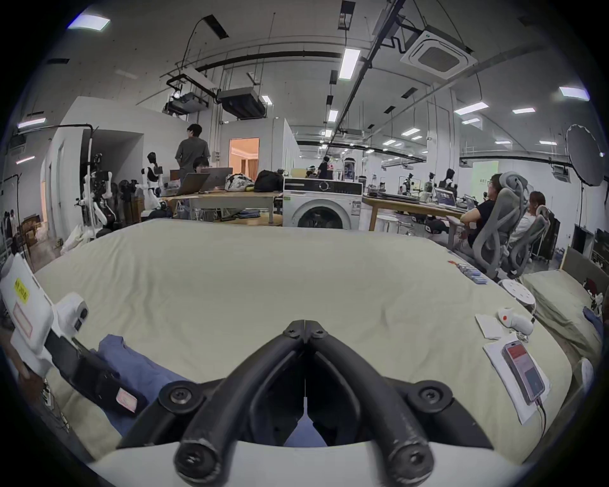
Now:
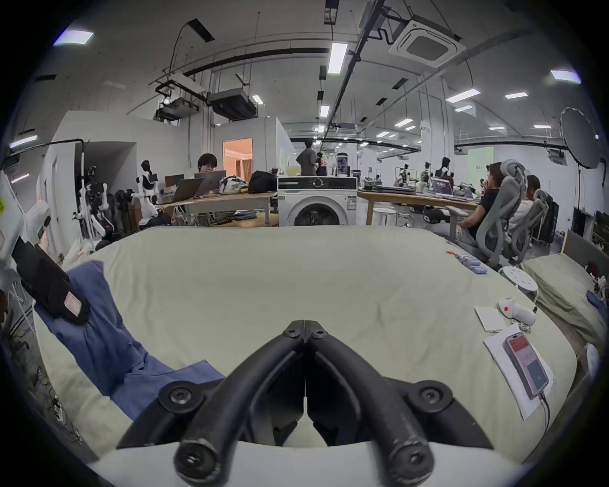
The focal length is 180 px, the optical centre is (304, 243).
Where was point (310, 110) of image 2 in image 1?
[318, 114]
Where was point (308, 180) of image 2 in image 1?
[314, 183]
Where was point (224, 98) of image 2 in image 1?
[234, 96]
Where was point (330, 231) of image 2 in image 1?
[335, 234]
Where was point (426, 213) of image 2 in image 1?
[428, 224]
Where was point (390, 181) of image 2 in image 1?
[393, 190]
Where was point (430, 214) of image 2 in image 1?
[432, 225]
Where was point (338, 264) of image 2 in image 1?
[343, 266]
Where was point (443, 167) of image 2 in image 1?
[448, 179]
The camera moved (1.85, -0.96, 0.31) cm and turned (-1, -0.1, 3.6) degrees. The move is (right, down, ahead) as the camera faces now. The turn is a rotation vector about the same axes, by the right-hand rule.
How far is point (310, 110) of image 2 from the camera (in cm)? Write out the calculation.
In image 1: (318, 114)
Lens distortion: too large to triangulate
Depth by eye ~ 675.0 cm
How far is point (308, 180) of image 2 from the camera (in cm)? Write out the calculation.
In image 1: (314, 183)
Lens distortion: small
Without the rotation = (314, 183) rotated by (1, 0.1, -3.6) degrees = (310, 179)
Shift in x = 310 - 308 = 2 px, too small to triangulate
Depth by eye ~ 124.1 cm
